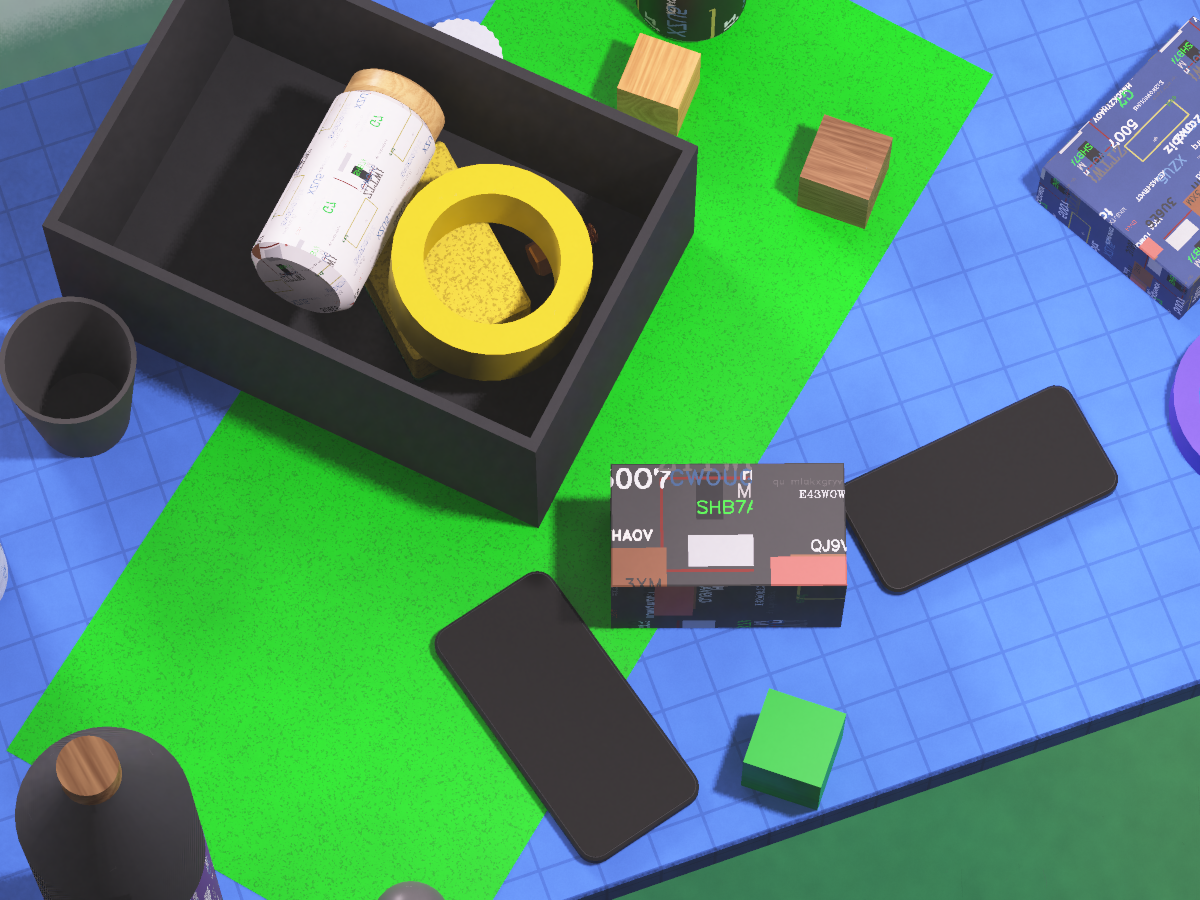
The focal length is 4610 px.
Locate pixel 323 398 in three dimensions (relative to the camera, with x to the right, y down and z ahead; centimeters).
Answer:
(-15.3, -2.8, 254.6)

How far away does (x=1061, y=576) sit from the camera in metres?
2.563

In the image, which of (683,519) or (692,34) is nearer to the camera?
(683,519)

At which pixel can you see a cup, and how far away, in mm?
(71, 373), 2600 mm

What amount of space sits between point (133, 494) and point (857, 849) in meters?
0.944

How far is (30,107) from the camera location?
2664 millimetres

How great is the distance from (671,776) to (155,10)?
2.830ft

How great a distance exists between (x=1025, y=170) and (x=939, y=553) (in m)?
0.243

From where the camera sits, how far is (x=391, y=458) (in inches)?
101.73

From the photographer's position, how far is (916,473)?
2.576m

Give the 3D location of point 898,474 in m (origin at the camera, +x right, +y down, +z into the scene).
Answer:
(0.167, 0.014, 2.576)

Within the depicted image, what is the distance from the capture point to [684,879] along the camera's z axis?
3358 millimetres

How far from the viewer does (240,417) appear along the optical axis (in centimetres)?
259.6

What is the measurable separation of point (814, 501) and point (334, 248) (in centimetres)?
29.6

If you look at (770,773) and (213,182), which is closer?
(770,773)

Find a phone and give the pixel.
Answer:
(977, 489)

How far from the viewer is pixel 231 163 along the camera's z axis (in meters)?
2.648

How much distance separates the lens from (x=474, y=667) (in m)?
2.535
